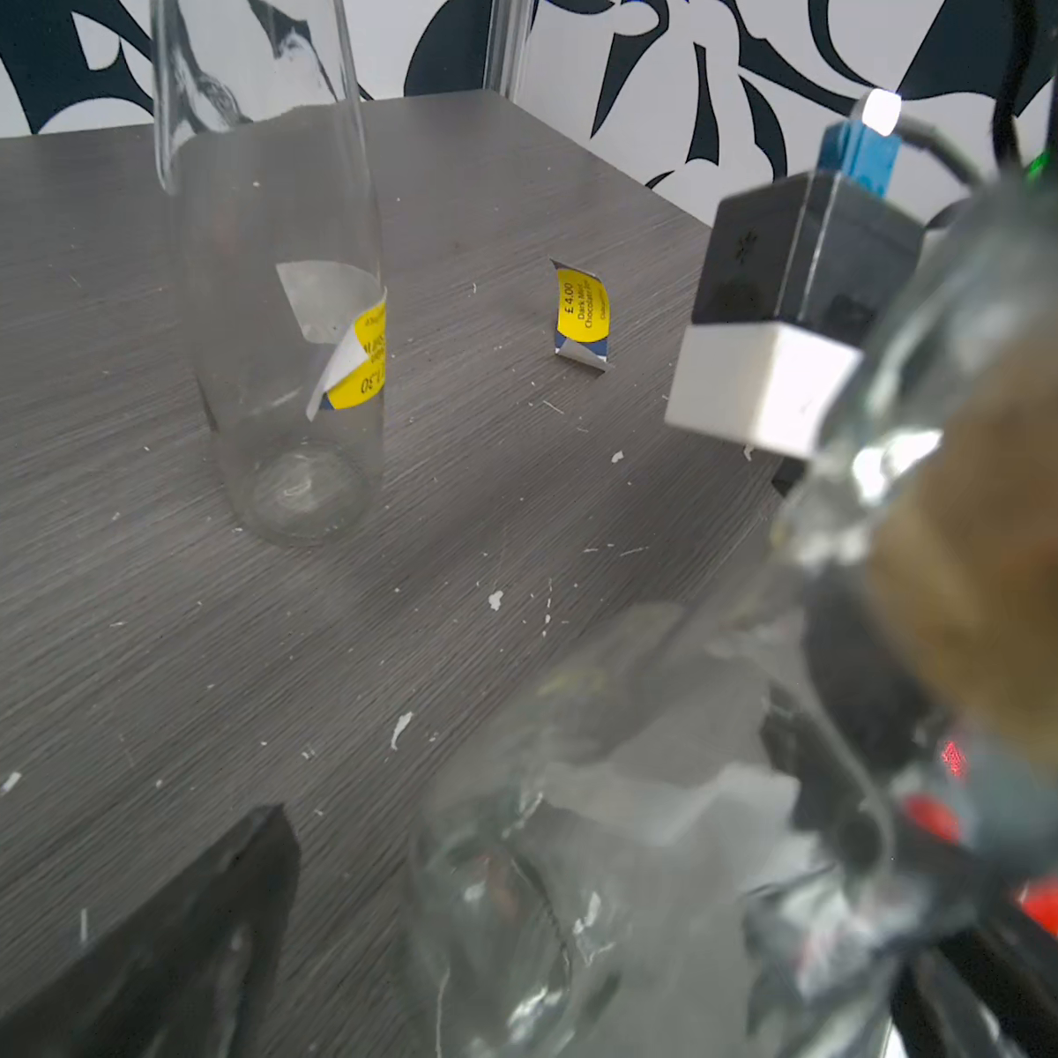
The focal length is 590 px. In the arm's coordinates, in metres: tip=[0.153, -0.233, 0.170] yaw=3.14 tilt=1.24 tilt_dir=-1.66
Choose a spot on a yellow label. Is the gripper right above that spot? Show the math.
Yellow label: at (364, 383)
Going straight down, the gripper lands at: (459, 988)
Offset right in the image ≈ -0.071 m
Offset up in the image ≈ 0.176 m
Image right, in the arm's axes = (cos(yaw), sin(yaw)) = (cos(3.14), sin(3.14)) = (-1.000, 0.002)
Image up, in the arm's axes = (-sin(yaw), cos(yaw)) = (-0.002, -1.000)
Move = offset right × image right + offset up × image up = -0.071 × (-1.000, 0.002) + 0.176 × (-0.002, -1.000) = (0.071, -0.176) m
New position = tip + move = (0.153, -0.233) + (0.071, -0.176) = (0.224, -0.409) m
Distance to move = √(0.071² + (-0.176)²) = 0.190 m
Lined up (within 0.02 m)? 0.190 ≥ 0.02, so no
